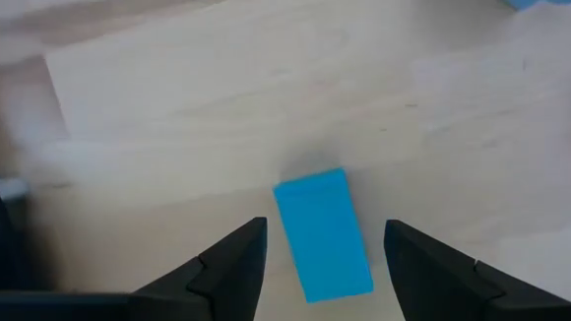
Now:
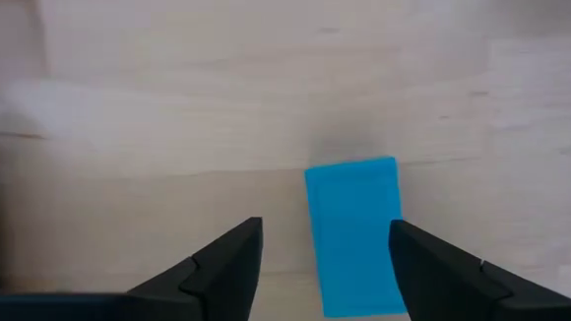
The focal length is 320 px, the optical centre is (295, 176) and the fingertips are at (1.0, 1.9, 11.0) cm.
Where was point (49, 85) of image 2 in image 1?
[68, 141]
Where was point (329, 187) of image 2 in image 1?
[295, 199]
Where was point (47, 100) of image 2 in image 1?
[68, 154]
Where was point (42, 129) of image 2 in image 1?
[68, 177]
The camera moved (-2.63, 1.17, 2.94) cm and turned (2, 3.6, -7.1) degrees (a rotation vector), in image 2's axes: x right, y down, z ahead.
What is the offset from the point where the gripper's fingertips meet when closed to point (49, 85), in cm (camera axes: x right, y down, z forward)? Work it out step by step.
In image 1: (68, 141)
Lens distortion: small
With the camera's turn undone = (68, 141) rotated by (-2, -3.6, 7.1) degrees = (43, 121)
Disparity in y = 121 − 85 = 36 px
Pixels from centre = 121 − 176 = -55 px
Depth = (focal length × move down − pixels from centre × move ahead) / disparity = (320 × 1.17 − (-55) × 2.94) / 36 = (374.4 − (-161.7)) / 36 = 536.1 / 36 = 14.9 cm
Right of the camera ≈ -11.6 cm
Down from the camera ≈ -4.3 cm
From the fingertips = (right, down, depth) − fingertips = (-11.6, -4.3, 14.9) − (1.0, 1.9, 11.0) = (-12.6, -6.2, 3.9) cm
Would closing now pinch that exact spot? no
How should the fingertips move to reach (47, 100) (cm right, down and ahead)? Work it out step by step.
In image 1: (68, 154)
Lens distortion: small
With the camera's turn undone = (68, 154) rotated by (-2, -3.6, 7.1) degrees = (41, 134)
Disparity in y = 134 − 100 = 34 px
Pixels from centre = 134 − 176 = -42 px
Depth = (focal length × move down − pixels from centre × move ahead) / disparity = (320 × 1.17 − (-42) × 2.94) / 34 = (374.4 − (-123.48)) / 34 = 497.88 / 34 = 14.6 cm
Right of the camera ≈ -11.5 cm
Down from the camera ≈ -3.5 cm
From the fingertips = (right, down, depth) − fingertips = (-11.5, -3.5, 14.6) − (1.0, 1.9, 11.0) = (-12.5, -5.4, 3.6) cm
Would closing now pinch that exact spot? no
